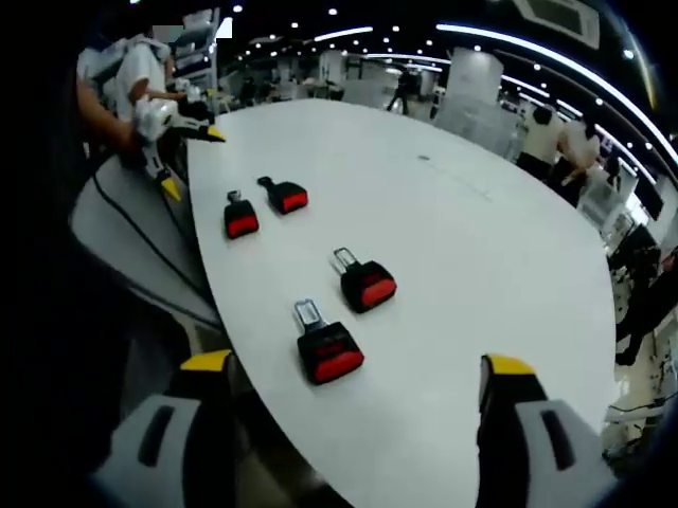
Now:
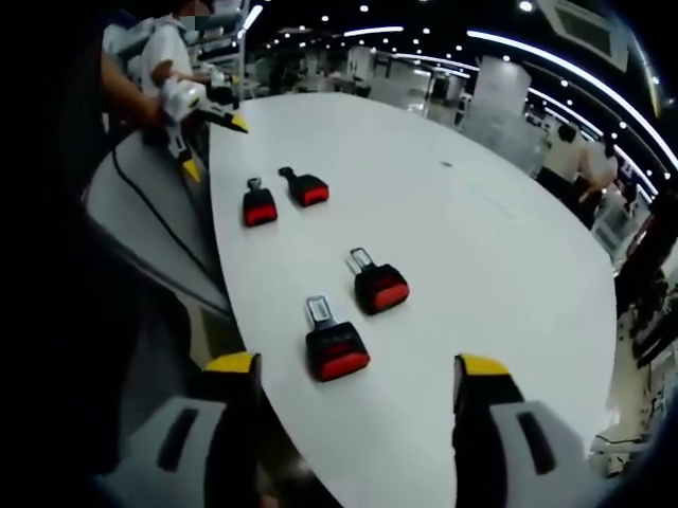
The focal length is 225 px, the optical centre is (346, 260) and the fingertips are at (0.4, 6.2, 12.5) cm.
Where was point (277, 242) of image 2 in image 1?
[260, 251]
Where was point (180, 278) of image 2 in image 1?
[172, 298]
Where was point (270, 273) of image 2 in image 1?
[256, 281]
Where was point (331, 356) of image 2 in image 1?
[324, 357]
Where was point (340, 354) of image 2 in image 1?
[333, 354]
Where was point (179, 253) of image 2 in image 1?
[168, 273]
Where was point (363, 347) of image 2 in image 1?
[356, 346]
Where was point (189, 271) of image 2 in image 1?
[180, 290]
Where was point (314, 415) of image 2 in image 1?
[313, 419]
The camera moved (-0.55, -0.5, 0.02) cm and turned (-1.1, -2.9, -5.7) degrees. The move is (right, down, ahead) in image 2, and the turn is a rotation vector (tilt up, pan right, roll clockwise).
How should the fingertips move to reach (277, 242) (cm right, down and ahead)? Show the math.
In image 1: (260, 251)
Lens distortion: small
Corrected for the turn = (260, 251) rotated by (1.1, 2.9, 5.7) degrees = (274, 239)
Disparity in x = 274 - 277 = -3 px, too small to triangulate
Depth by eye ≈ 30.1 cm
Right of the camera ≈ -9.6 cm
Down from the camera ≈ -2.4 cm
From the fingertips = (right, down, depth) - fingertips = (-9.6, -2.4, 30.1) - (0.4, 6.2, 12.5) = (-10.0, -8.6, 17.6) cm
Between the fingers? no
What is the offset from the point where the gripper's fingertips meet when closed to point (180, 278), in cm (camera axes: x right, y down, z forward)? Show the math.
In image 1: (172, 298)
Lens distortion: too large to triangulate
Depth by eye ≈ 18.0 cm
Right of the camera ≈ -16.6 cm
Down from the camera ≈ 1.9 cm
From the fingertips = (right, down, depth) - fingertips = (-16.6, 1.9, 18.0) - (0.4, 6.2, 12.5) = (-17.0, -4.3, 5.5) cm
Between the fingers? no
